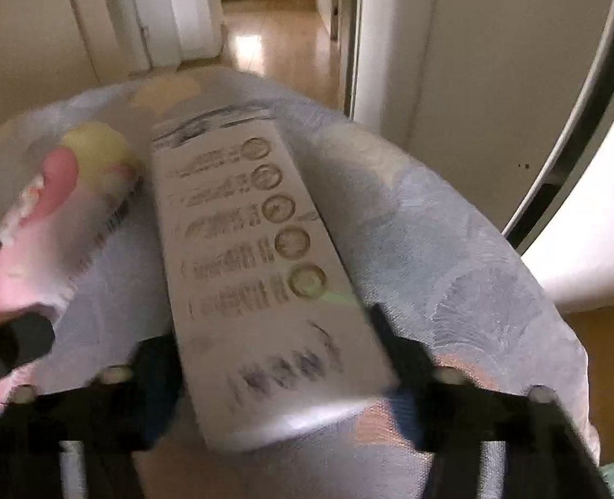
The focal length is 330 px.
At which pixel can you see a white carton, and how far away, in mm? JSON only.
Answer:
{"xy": [263, 268], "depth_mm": 102}

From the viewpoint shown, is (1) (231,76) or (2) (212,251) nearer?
(2) (212,251)

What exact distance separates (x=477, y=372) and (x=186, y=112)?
22.2 cm

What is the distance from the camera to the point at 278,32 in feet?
6.936

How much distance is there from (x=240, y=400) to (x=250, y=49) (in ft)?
7.735

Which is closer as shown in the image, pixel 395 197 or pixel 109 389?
pixel 109 389

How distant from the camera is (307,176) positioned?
169mm

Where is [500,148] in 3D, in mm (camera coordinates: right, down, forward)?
(317, -158, 457)

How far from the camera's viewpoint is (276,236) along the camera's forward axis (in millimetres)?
108

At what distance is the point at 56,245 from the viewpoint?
0.339 ft

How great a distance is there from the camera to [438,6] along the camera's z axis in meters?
0.589

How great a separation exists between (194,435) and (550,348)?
159 mm

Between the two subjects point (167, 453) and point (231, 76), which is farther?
point (231, 76)

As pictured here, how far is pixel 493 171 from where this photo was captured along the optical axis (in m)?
0.486

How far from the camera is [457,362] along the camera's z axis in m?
0.120

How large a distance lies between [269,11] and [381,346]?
3178 mm

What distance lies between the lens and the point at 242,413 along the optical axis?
0.080 m

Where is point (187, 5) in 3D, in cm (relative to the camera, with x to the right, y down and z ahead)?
(-71.4, -148.8, 153.3)
